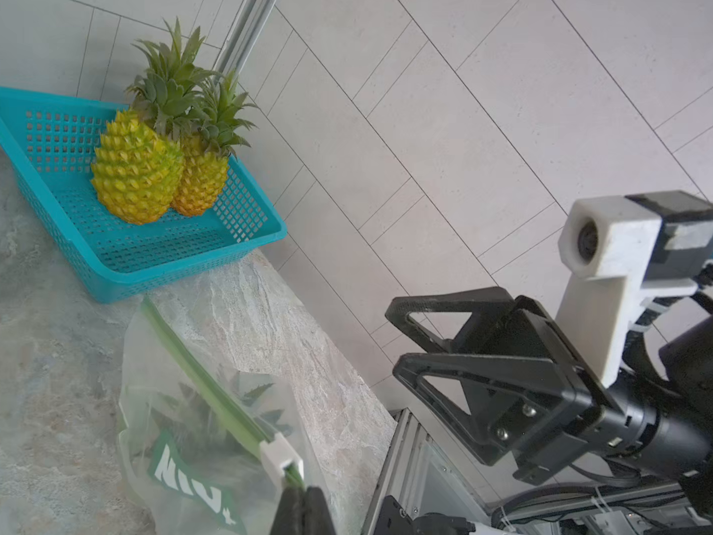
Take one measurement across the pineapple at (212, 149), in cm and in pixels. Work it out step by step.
True size ≈ 20.7 cm
Opposite edges: (190, 215), (236, 84)
Size in the image = sqrt((236 - 190)^2 + (215 - 84)^2) = 139 px
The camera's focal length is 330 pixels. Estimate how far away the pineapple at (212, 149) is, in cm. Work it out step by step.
Distance = focal length * true size / size in the image = 330 * 20.7 / 139 = 49.1 cm
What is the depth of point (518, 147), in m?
0.50
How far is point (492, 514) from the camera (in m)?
0.73
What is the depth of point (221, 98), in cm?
45.7
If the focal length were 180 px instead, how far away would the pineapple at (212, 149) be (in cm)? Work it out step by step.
Distance = focal length * true size / size in the image = 180 * 20.7 / 139 = 26.8 cm
